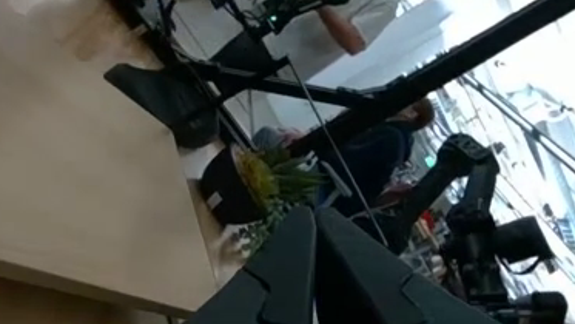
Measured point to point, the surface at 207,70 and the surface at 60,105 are 43.3 cm apart.
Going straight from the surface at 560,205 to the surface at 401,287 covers 521.1 cm.
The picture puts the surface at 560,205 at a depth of 463.3 cm.
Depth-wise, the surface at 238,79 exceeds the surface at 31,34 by 42.3 cm.
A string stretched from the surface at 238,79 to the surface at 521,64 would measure 453.0 cm.
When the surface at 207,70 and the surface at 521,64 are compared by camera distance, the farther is the surface at 521,64.
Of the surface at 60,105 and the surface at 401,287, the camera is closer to the surface at 401,287.
